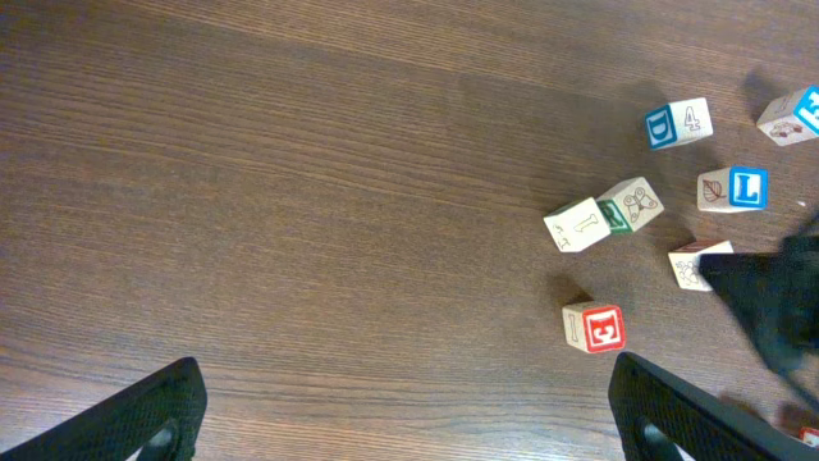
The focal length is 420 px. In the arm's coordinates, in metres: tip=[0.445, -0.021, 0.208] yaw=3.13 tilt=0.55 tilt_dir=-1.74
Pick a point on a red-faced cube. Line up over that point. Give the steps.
Red-faced cube: pixel (593, 319)
Where the gripper would land: (380, 301)
Offset right in the picture ≈ 0.150 m
Offset up in the picture ≈ -0.009 m
Picture right, in the arm's axes = (cos(yaw), sin(yaw)) = (cos(3.13), sin(3.13)) = (-1.000, 0.012)
Picture up, in the arm's axes = (-sin(yaw), cos(yaw)) = (-0.012, -1.000)
Move = offset right × picture right + offset up × picture up = 0.150 × (-1.000, 0.012) + (-0.009) × (-0.012, -1.000) = (-0.150, 0.011) m
Goal = tip + move = (0.445, -0.021) + (-0.150, 0.011) = (0.295, -0.010) m
Distance to move = √((-0.150)² + 0.011²) = 0.150 m
Lined up to begin with (within 0.02 m)? 0.150 ≥ 0.02, so no
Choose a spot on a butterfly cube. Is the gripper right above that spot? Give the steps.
Butterfly cube: pixel (678, 122)
Where the gripper would land: (380, 301)
Offset right in the picture ≈ 0.219 m
Offset up in the picture ≈ 0.137 m
Picture right, in the arm's axes = (cos(yaw), sin(yaw)) = (cos(3.13), sin(3.13)) = (-1.000, 0.012)
Picture up, in the arm's axes = (-sin(yaw), cos(yaw)) = (-0.012, -1.000)
Move = offset right × picture right + offset up × picture up = 0.219 × (-1.000, 0.012) + 0.137 × (-0.012, -1.000) = (-0.221, -0.134) m
Goal = tip + move = (0.445, -0.021) + (-0.221, -0.134) = (0.224, -0.155) m
Distance to move = √((-0.221)² + (-0.134)²) = 0.258 m
Lined up (within 0.02 m)? 0.258 ≥ 0.02, so no
